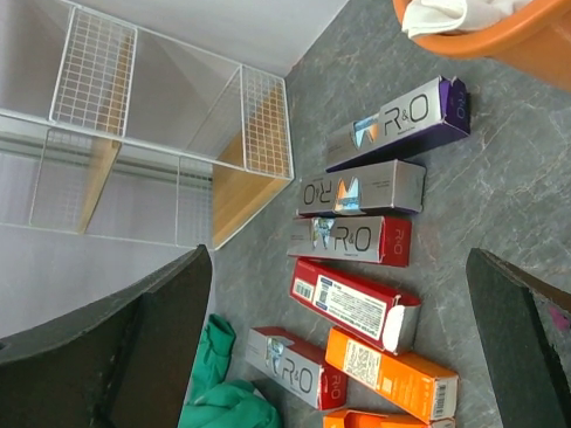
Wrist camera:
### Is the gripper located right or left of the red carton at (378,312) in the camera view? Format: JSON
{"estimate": "left"}

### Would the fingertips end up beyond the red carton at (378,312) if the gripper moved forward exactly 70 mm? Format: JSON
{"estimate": false}

